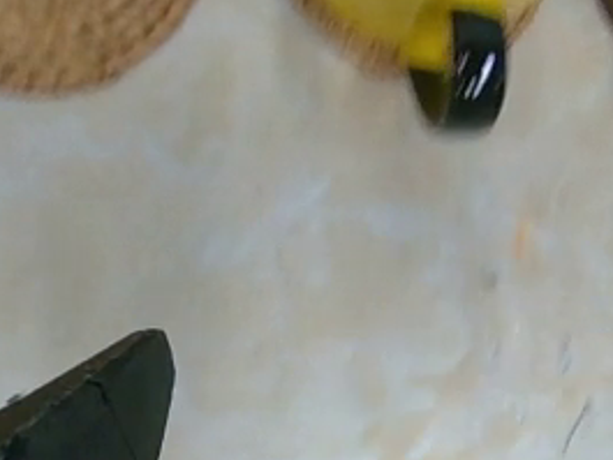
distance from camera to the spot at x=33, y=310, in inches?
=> 11.3 inches
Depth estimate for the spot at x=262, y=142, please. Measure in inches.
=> 11.8 inches
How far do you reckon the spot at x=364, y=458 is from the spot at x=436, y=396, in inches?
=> 1.2 inches
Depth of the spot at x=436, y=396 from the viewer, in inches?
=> 11.8 inches
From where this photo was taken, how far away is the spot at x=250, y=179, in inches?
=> 11.7 inches
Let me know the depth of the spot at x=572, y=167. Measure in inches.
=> 12.2 inches
